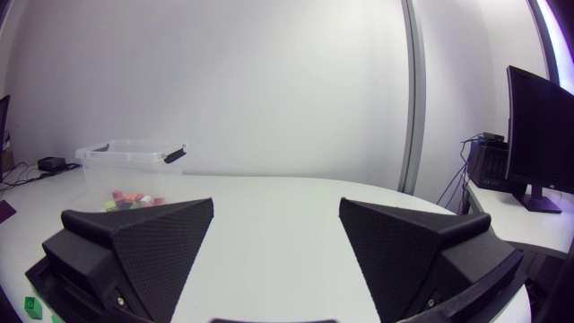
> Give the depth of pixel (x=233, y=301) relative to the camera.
22.6 cm
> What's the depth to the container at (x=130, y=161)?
31.9 cm
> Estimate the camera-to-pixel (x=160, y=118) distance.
73.7 cm
